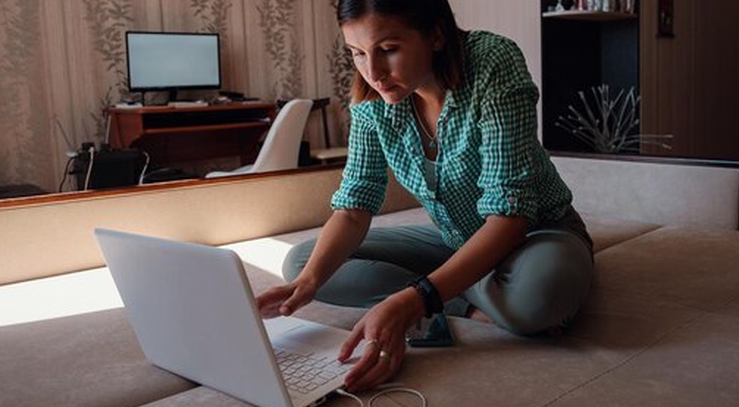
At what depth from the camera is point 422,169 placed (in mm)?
1399

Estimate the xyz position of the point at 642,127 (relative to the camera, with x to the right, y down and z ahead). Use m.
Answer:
(1.53, -0.43, 4.02)

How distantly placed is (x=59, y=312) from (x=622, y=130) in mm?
3266

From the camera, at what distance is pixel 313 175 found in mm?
2301

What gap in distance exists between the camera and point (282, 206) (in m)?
2.24

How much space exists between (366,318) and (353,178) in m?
0.44

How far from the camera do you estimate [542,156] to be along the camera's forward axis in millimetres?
1447

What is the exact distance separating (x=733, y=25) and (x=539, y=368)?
15.2 ft

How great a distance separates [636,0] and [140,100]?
3.03m

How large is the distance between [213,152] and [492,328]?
3.86 metres

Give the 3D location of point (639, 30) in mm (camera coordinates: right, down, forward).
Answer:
(1475, -946, 3906)

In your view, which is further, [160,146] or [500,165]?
[160,146]

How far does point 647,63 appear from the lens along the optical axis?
13.2 feet

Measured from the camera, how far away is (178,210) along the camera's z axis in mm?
2022

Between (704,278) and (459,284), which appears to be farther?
(704,278)

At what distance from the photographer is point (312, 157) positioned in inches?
199

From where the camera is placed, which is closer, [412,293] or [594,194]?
[412,293]

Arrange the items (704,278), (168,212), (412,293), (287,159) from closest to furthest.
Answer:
(412,293)
(704,278)
(168,212)
(287,159)

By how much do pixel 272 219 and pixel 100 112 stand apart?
2.75 meters

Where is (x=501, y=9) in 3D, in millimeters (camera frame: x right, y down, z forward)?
(724, -1062, 3942)

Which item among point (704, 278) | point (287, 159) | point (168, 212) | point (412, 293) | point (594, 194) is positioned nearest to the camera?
point (412, 293)

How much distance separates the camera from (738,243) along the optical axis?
188cm

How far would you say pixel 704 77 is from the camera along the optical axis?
4.60 meters
